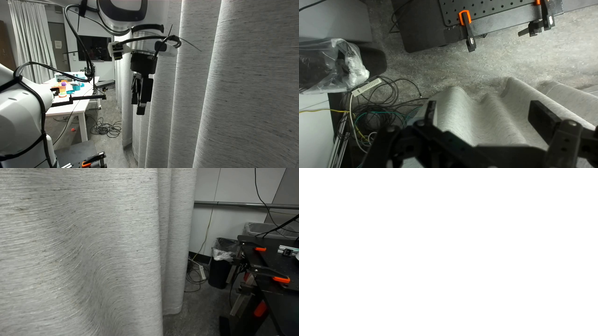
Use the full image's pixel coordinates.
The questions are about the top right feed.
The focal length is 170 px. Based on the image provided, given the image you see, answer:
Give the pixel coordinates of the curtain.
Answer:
(460, 114)

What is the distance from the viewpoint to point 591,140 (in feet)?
0.358

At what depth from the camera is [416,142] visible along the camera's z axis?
0.113 metres
